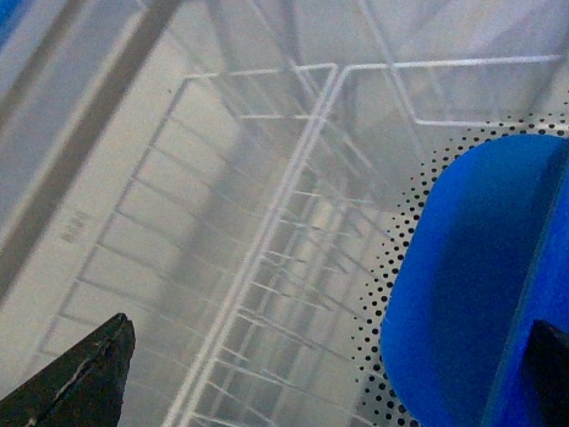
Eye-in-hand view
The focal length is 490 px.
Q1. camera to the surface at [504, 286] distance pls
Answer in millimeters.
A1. 108mm

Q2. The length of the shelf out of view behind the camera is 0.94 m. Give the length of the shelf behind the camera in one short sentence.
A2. The shelf behind the camera is 0.94 m long.

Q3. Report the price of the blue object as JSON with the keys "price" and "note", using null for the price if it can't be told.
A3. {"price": null, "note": "The price can't be told from the photo."}

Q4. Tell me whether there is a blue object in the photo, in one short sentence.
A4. Yes, there is a blue object in the photo.

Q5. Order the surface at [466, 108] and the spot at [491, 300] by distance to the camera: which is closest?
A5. The spot at [491, 300]

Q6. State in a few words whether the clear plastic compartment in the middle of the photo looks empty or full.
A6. It looks empty.

